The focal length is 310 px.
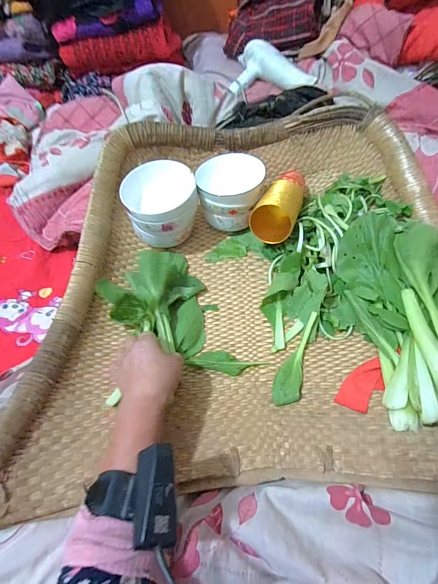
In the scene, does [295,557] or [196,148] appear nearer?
[295,557]

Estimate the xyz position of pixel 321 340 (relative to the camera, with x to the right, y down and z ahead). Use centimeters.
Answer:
(15.9, 7.5, 48.7)

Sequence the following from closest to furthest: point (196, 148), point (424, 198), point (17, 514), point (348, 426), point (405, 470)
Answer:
point (17, 514) → point (405, 470) → point (348, 426) → point (424, 198) → point (196, 148)

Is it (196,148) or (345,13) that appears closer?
(196,148)

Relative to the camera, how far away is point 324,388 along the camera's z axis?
0.435m

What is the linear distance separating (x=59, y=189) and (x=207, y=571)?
2.263 feet

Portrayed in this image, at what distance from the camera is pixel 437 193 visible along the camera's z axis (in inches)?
21.91

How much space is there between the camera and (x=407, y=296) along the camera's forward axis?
0.436 m

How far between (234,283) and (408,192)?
1.141 ft

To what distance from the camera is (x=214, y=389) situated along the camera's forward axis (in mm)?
438

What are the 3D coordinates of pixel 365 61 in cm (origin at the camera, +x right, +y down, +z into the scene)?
(39.3, -62.1, 84.6)

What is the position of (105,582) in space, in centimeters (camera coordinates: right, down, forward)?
(-8.3, 21.2, 23.0)

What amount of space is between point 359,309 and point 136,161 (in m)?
0.500

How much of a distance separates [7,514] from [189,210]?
0.465 meters

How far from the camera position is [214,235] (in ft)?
2.145

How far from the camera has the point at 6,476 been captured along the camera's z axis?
0.309 m

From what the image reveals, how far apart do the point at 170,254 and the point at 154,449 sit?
39.9 centimetres

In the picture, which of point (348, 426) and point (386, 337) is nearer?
point (348, 426)

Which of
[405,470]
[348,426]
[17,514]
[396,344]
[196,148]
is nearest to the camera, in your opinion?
[17,514]

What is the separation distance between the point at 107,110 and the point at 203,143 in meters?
0.394

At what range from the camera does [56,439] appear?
361 mm

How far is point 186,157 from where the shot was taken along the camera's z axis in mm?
660

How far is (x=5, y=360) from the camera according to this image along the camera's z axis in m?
0.534
